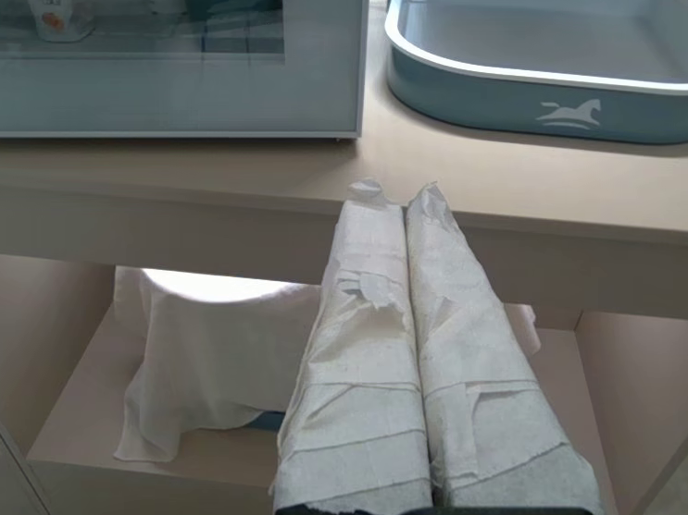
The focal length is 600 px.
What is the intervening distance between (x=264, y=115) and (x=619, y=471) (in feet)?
2.221

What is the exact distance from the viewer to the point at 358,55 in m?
0.466

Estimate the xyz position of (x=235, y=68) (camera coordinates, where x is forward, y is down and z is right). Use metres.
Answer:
(0.477, -0.150, -0.086)

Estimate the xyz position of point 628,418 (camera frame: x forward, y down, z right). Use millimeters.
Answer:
(802, 216, 382)

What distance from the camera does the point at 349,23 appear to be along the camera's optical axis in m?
0.451

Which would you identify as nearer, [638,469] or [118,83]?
[118,83]

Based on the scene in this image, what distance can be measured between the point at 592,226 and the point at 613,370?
48.4 centimetres

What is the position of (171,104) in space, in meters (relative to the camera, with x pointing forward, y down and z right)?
(0.495, -0.127, -0.142)

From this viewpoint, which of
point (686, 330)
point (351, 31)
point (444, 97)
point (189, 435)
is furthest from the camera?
point (189, 435)

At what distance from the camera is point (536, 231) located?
0.472 meters

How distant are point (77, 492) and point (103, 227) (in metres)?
0.550

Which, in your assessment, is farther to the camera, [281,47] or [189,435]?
[189,435]

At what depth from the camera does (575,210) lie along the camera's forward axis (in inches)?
18.60

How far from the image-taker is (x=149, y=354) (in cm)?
78.4

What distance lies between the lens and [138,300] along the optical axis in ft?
2.730

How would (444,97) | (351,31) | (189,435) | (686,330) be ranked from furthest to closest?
(189,435) > (686,330) > (444,97) > (351,31)

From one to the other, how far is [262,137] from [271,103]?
0.111 feet

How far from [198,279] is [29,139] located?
28.2 centimetres

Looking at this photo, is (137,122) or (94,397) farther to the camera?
(94,397)

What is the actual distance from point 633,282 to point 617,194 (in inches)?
3.01

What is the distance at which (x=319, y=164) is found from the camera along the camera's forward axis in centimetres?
50.9

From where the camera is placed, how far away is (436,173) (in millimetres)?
503

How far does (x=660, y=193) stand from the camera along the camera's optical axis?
19.51 inches
